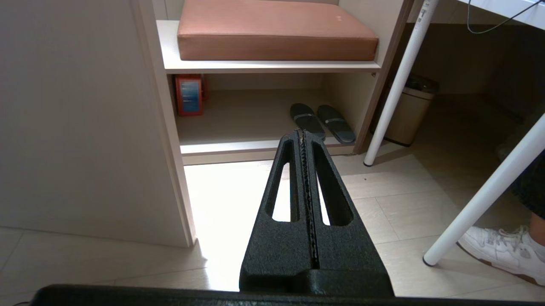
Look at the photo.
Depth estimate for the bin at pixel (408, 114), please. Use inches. Roughly 49.9 inches.
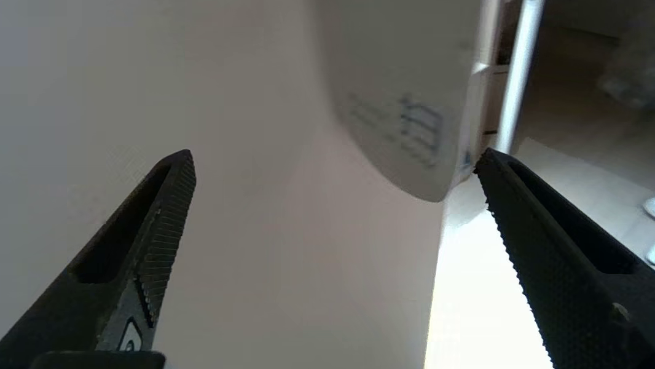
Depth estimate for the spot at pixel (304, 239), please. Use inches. Roughly 13.5 inches.
